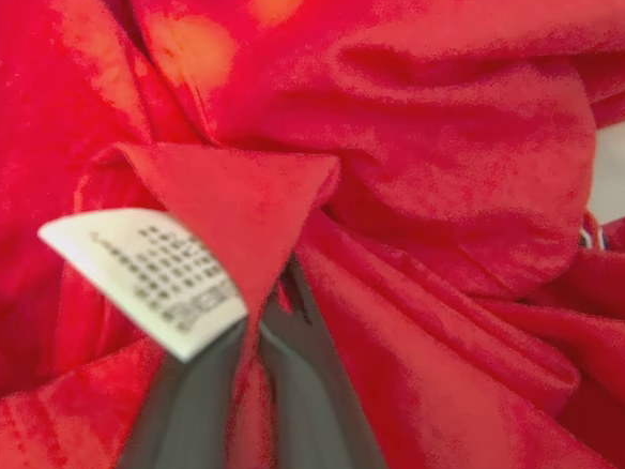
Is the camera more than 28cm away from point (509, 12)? No.
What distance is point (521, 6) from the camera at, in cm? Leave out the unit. 12.9
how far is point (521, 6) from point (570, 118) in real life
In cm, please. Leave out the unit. 3.3
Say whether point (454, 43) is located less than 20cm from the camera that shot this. Yes.
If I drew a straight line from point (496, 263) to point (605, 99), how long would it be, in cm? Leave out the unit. 6.4
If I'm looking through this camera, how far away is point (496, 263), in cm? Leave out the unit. 14.2
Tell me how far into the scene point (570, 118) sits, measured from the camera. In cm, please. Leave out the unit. 14.4
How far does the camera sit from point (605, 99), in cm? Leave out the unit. 16.2
